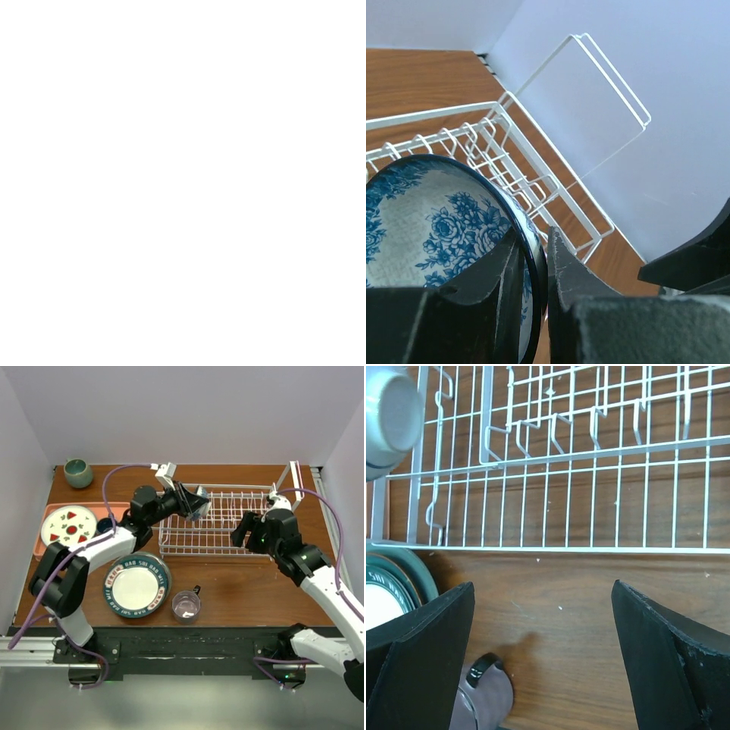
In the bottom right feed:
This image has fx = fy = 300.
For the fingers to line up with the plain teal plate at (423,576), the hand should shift 0.160m to the left.
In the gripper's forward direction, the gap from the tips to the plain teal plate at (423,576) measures 0.146m.
